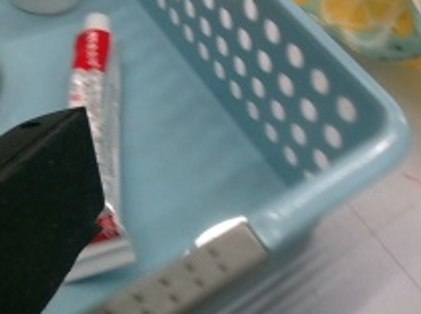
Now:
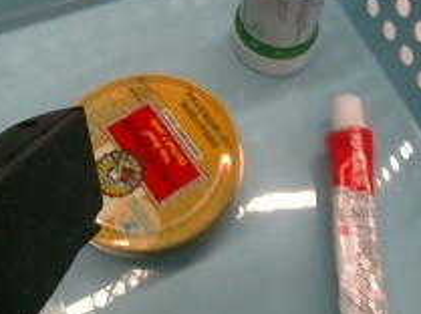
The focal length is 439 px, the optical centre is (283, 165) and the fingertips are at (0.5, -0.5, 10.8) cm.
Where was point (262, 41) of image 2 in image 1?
out of view
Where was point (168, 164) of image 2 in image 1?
out of view
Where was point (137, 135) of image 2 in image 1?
out of view
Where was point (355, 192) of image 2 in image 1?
[87, 70]
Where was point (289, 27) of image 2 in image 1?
out of view
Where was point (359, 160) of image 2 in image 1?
[94, 49]
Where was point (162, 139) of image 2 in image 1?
out of view
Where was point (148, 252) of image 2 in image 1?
out of view
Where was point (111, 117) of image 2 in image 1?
out of view
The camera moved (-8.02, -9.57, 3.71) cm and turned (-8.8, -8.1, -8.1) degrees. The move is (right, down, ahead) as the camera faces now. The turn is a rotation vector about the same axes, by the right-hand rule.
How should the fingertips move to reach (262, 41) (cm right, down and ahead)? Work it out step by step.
Match in image 1: out of view, so can't triangulate
Estimated depth ≈ 18.9 cm
Right of the camera = (x − centre x) × depth ÷ focal length = (262 − 283) × 18.9 ÷ 439 = -0.9 cm
Down from the camera = (y − centre y) × depth ÷ focal length = (41 − 165) × 18.9 ÷ 439 = -5.3 cm
From the fingertips = (right, down, depth) − fingertips = (-0.9, -5.3, 18.9) − (0.5, -0.5, 10.8) = (-1.4, -4.8, 8.1) cm
Between the fingers? no
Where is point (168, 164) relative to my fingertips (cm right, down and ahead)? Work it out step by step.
Match in image 1: out of view, so can't triangulate
Estimated depth ≈ 15.9 cm
Right of the camera = (x − centre x) × depth ÷ focal length = (168 − 283) × 15.9 ÷ 439 = -4.2 cm
Down from the camera = (y − centre y) × depth ÷ focal length = (164 − 165) × 15.9 ÷ 439 = 0.0 cm
From the fingertips = (right, down, depth) − fingertips = (-4.2, 0.0, 15.9) − (0.5, -0.5, 10.8) = (-4.7, 0.5, 5.1) cm
Between the fingers? no
